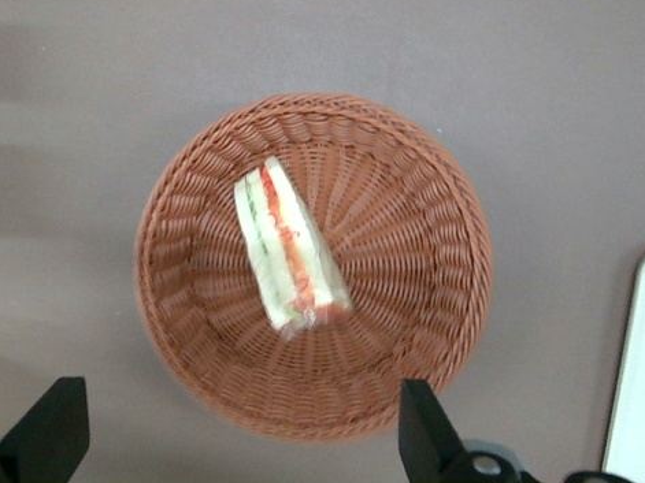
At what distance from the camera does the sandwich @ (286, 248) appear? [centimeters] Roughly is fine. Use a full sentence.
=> The sandwich @ (286, 248) sits 39 centimeters from the camera.
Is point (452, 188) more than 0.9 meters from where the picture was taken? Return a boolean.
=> false
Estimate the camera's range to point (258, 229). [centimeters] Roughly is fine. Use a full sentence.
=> Relative to the camera, point (258, 229) sits at a depth of 41 centimeters.
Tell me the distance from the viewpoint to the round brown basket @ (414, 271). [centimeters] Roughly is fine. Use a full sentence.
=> Looking through the camera, the round brown basket @ (414, 271) is about 48 centimeters away.
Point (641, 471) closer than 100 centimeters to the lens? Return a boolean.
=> true
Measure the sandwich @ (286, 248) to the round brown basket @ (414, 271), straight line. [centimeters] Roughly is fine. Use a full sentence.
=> The sandwich @ (286, 248) and the round brown basket @ (414, 271) sit about 15 centimeters from each other.
